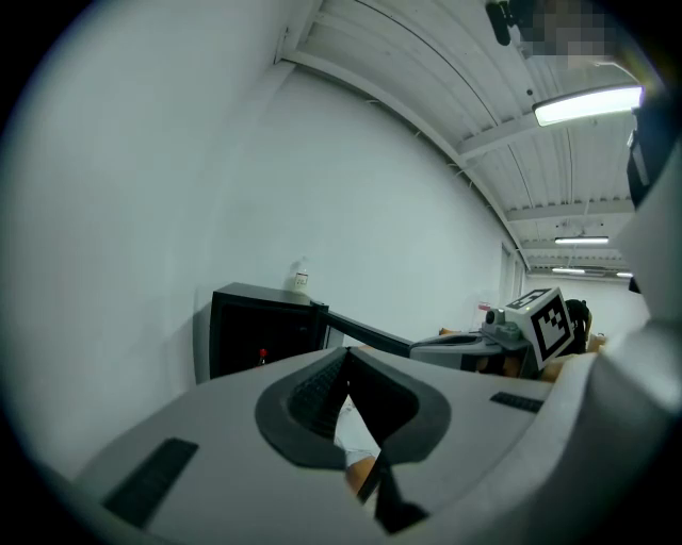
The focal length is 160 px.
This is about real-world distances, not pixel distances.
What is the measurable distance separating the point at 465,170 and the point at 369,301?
2.079m

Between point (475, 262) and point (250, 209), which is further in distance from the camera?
point (475, 262)

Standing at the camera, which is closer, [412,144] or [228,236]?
[228,236]

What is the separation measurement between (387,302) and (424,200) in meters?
1.016

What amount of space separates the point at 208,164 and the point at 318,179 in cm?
65.3

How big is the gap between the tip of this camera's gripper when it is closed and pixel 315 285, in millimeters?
851

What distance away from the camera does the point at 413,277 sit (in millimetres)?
1296

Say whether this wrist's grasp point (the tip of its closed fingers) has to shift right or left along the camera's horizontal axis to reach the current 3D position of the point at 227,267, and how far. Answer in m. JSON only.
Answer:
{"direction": "left", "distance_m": 0.614}

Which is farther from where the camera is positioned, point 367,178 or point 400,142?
point 400,142

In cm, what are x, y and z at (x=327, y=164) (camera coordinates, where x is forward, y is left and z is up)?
(95.0, 10.4, 70.3)

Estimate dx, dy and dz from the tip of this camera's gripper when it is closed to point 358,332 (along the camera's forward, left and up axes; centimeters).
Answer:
(29.7, -3.2, -11.1)

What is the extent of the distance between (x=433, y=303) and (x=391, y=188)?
1.123m

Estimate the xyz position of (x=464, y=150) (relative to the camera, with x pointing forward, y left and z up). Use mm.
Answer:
(1336, -1392, 1388)

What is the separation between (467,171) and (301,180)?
2102 millimetres

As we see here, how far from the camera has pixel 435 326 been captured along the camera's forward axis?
1466 mm

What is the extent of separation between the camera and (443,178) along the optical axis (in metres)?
1.517

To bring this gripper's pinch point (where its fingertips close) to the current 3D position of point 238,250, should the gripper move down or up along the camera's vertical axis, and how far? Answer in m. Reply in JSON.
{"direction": "up", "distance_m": 0.157}

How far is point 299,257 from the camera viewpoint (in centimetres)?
90.0

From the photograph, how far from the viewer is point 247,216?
2.522ft

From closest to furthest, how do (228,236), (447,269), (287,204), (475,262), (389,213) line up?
(228,236)
(287,204)
(389,213)
(447,269)
(475,262)

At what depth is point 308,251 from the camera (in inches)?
36.23

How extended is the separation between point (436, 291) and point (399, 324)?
1.812ft

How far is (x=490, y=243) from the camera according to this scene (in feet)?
7.097

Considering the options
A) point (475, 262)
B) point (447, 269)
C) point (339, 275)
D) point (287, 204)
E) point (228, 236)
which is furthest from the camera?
point (475, 262)

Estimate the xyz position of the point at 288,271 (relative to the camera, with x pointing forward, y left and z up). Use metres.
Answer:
(0.873, 0.309, -0.009)

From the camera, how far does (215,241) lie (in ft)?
2.302

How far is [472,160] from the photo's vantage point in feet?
4.769
